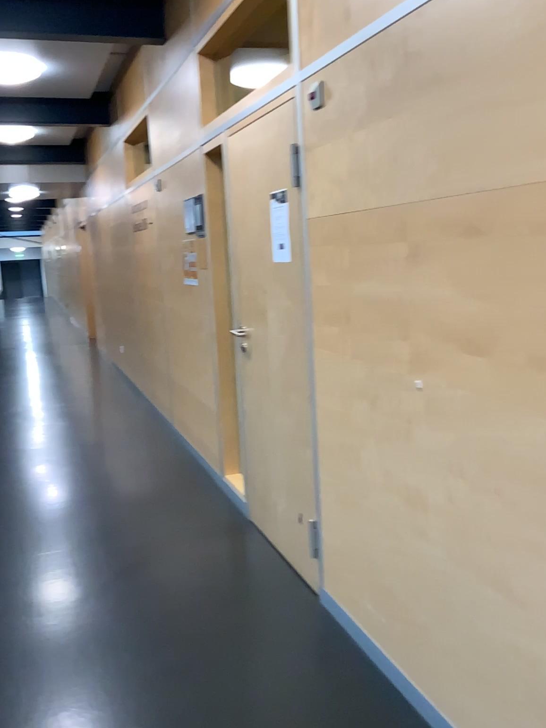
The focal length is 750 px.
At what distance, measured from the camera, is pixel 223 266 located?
160 inches

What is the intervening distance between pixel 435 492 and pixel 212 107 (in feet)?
9.71

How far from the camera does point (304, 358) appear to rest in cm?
300

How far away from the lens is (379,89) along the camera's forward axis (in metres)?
2.20

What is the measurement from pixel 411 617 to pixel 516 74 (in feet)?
5.22

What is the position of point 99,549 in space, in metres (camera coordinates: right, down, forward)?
(-0.86, 0.91, 3.73)

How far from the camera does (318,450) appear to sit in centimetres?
296

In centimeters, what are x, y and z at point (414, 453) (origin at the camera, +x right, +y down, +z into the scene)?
(42, 26, 221)

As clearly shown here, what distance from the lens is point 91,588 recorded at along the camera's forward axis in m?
3.31

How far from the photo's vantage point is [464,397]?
193cm

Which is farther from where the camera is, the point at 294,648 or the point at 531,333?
the point at 294,648

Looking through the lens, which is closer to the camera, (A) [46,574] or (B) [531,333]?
(B) [531,333]

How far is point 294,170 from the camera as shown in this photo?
9.51 feet

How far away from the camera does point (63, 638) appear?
2907 millimetres

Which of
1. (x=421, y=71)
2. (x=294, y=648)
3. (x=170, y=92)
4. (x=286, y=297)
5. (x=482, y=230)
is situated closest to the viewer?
(x=482, y=230)

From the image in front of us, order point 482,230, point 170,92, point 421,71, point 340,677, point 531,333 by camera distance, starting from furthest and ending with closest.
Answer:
point 170,92, point 340,677, point 421,71, point 482,230, point 531,333

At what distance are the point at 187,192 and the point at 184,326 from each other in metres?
0.88

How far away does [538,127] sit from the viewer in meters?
1.55

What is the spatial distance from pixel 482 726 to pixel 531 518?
693 mm

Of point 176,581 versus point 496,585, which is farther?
point 176,581

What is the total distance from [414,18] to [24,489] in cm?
370

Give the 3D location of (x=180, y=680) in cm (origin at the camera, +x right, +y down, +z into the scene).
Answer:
(-31, 107, 258)

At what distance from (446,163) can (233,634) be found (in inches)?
75.0
